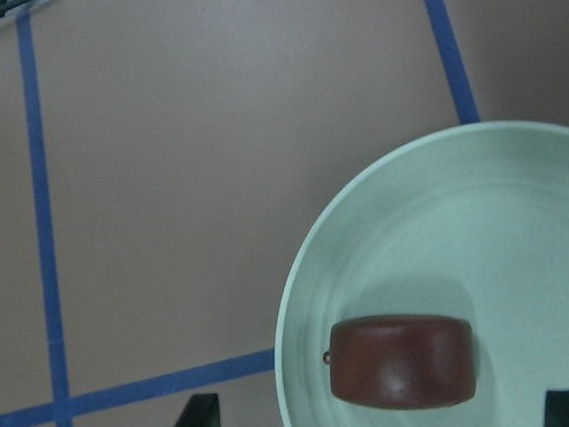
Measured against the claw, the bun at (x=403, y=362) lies right.
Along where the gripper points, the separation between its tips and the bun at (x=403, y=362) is 5.1 cm.
